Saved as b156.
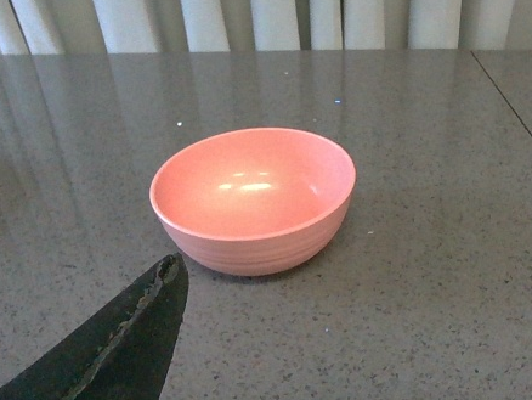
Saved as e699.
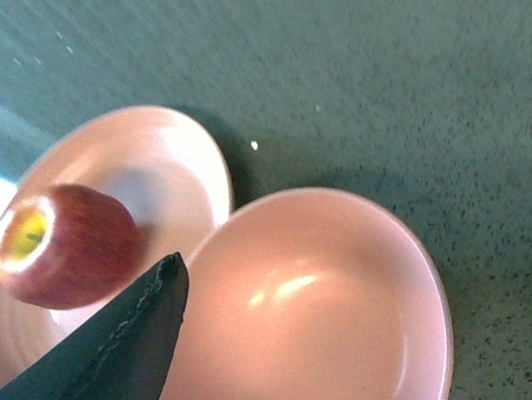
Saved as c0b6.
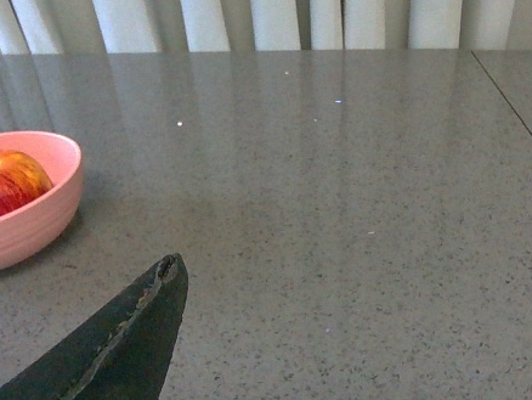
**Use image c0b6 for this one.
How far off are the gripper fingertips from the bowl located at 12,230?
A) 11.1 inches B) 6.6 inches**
A

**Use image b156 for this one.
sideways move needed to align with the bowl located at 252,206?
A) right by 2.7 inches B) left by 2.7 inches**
B

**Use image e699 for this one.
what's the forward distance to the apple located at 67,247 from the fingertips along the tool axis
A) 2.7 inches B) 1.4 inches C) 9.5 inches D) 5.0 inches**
D

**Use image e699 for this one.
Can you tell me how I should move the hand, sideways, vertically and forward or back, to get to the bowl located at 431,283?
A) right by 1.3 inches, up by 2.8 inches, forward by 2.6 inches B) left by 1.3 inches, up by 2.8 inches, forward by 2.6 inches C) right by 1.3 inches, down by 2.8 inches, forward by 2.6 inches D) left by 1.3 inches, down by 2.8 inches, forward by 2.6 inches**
C

